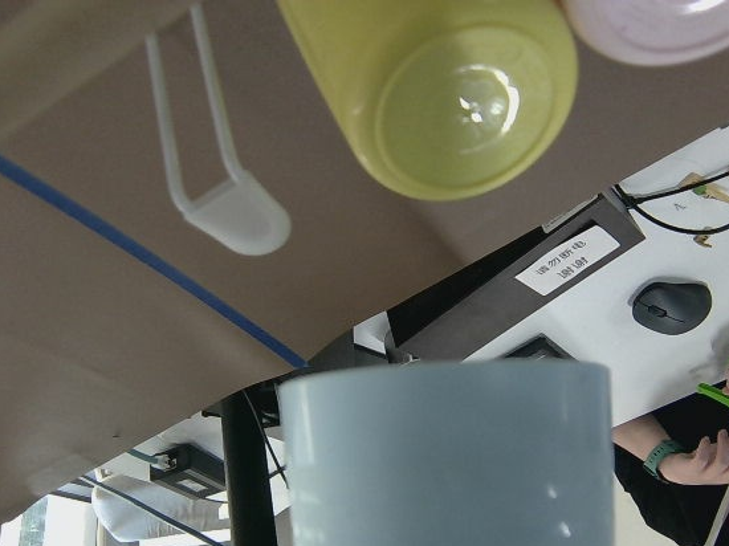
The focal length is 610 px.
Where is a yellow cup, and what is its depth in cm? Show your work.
Position in the image: (447, 93)
Endpoints: (326, 100), (573, 100)
Span in pixels = 573 - 326 = 247 px
True span ~ 6.0 cm
Depth = focal length * true span / span in pixels = 610 * 6.0 / 247 = 14.8 cm
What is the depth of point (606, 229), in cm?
50.0
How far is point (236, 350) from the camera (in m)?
0.461
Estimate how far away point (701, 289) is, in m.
0.716
